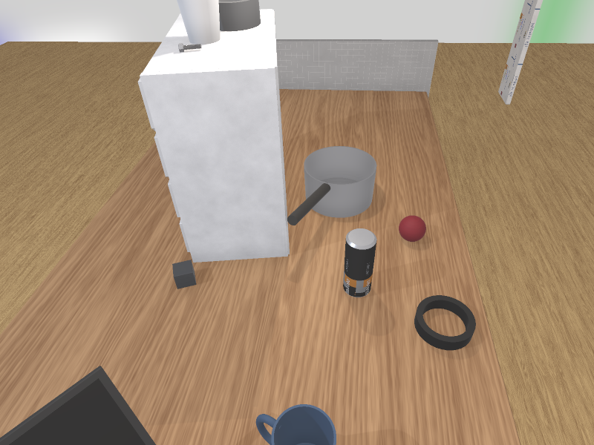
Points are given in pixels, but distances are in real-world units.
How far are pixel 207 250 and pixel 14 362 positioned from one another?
37.6 centimetres

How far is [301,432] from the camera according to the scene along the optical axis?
55.2 centimetres

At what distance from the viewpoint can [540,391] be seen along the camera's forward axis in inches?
59.33

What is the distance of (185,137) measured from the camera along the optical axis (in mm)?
674

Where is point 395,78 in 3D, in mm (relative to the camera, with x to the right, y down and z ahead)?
(354, -520, 1471)

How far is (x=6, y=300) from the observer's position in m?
1.934

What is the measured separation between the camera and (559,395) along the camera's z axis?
1.492 meters

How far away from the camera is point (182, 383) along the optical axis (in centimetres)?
65.3

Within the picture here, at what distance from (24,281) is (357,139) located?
1.811 meters

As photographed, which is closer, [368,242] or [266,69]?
[266,69]

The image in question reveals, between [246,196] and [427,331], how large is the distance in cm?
39.6

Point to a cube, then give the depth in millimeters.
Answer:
[184, 274], 786 millimeters

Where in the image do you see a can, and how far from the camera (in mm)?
(358,262), 708 mm

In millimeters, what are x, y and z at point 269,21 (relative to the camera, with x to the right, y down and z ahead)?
(-54, -401, 813)

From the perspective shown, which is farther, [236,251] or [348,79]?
[348,79]

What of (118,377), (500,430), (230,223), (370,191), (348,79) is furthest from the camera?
(348,79)

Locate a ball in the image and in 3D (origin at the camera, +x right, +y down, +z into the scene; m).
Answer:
[412, 228], at (0.240, 0.013, 0.848)

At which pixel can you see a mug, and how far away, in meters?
(298, 427), 0.541 meters

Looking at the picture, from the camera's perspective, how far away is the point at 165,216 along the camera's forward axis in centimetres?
98.2

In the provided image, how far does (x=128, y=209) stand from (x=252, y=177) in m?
0.438

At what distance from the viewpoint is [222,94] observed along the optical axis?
0.631 metres
